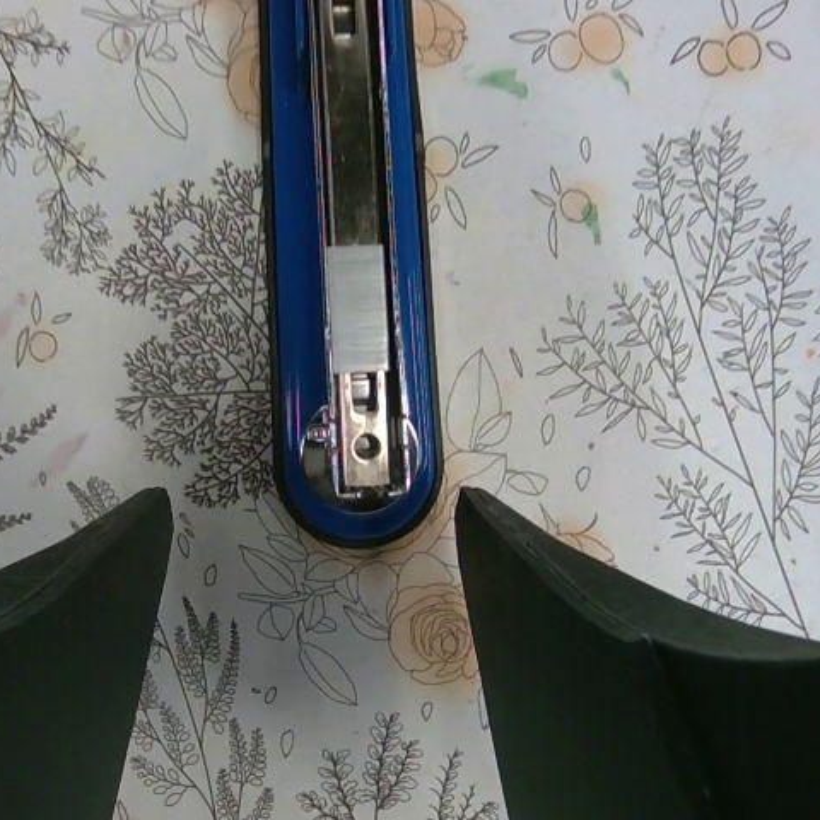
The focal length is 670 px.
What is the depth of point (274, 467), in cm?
16.5
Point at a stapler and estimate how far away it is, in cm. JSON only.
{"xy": [357, 448], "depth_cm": 14.2}
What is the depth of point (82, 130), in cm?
16.8
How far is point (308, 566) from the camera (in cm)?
17.1
